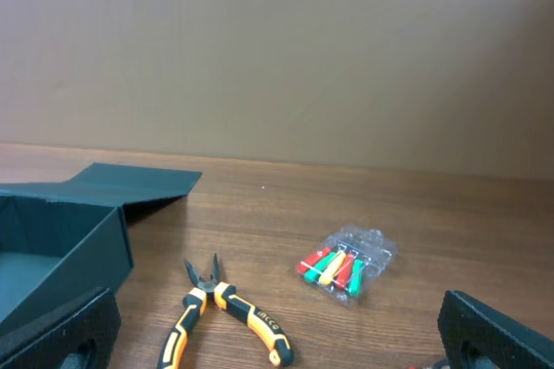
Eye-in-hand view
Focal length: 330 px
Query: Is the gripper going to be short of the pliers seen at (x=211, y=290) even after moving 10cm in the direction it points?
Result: Yep
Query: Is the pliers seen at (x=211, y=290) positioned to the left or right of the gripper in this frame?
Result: Left
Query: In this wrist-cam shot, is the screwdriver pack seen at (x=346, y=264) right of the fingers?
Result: Yep
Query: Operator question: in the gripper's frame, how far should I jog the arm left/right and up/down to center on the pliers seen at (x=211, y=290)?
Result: Left by 0.067m; down by 0.156m
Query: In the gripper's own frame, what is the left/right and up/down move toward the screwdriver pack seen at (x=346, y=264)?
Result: Right by 0.070m; down by 0.158m
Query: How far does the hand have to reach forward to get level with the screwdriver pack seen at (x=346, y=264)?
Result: 0.220m
